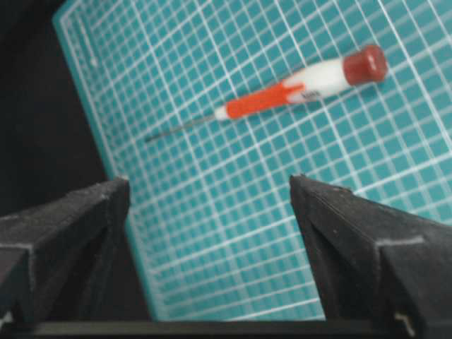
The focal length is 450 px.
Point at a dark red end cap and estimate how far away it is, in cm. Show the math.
Pixel: (366, 66)
Edges: (343, 67), (385, 61)
Size in the image = sqrt((385 - 343)^2 + (67 - 61)^2) = 42 px
Actual size ≈ 2.1 cm
Distance = focal length * actual size / size in the image = 450 * 2.1 / 42 = 22.5 cm
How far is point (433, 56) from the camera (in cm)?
21.7
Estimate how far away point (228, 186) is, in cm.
29.6
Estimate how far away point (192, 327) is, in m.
0.07
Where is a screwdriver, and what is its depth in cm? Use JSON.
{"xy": [323, 79], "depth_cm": 23.9}
